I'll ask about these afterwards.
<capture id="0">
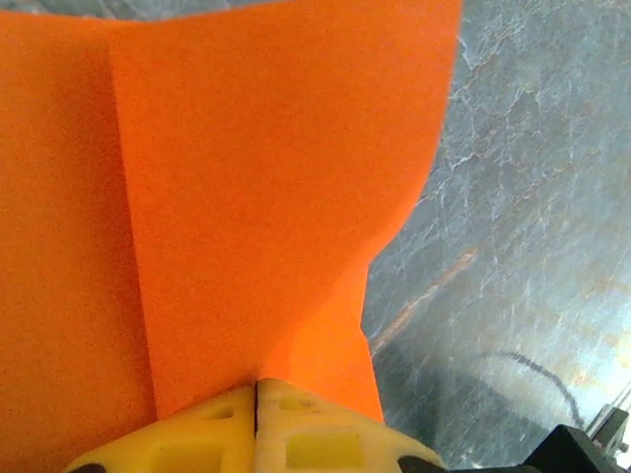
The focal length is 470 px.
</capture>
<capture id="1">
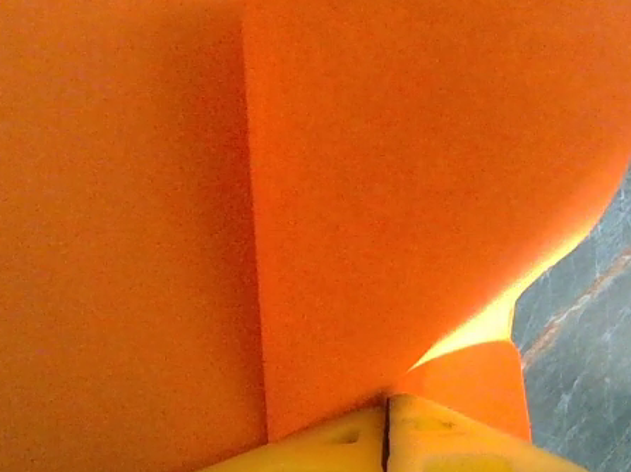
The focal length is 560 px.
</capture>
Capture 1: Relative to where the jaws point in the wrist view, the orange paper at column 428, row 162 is 4.5 centimetres up.
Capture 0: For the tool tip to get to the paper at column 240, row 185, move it 0.4 centimetres to the left, 4.6 centimetres up and 0.1 centimetres forward.
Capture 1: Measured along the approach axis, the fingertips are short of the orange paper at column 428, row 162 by 0.7 centimetres.
